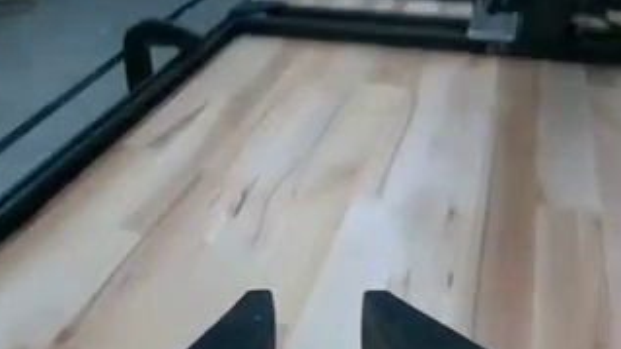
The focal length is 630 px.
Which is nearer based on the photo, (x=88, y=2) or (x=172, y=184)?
(x=172, y=184)

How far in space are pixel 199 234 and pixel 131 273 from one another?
56 millimetres

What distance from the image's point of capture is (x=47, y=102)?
250.1 cm

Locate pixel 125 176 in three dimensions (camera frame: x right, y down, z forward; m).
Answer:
(-0.150, 0.002, 0.499)

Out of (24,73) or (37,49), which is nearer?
(24,73)

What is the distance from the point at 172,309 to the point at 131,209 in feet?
0.381

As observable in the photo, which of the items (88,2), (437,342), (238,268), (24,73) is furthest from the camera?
(88,2)

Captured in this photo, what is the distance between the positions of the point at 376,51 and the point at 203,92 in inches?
7.86

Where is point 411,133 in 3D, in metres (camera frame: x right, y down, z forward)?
(0.085, -0.034, 0.550)

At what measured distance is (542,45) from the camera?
2.222 ft

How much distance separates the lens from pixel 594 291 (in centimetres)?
38.4

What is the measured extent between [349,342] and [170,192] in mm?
200

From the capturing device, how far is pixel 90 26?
3255mm

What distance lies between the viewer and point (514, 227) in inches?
17.28

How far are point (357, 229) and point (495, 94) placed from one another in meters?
0.246

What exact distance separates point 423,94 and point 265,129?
158 millimetres

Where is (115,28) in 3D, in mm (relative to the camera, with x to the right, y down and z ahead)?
(-1007, -750, 3217)

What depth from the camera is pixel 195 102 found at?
0.611 m

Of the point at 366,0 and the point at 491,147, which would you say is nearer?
the point at 491,147

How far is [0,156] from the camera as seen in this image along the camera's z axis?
84.34 inches

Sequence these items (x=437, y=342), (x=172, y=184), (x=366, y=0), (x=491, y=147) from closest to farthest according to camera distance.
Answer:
(x=437, y=342)
(x=172, y=184)
(x=491, y=147)
(x=366, y=0)

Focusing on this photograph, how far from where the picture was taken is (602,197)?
0.466 m

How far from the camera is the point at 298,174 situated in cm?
49.9
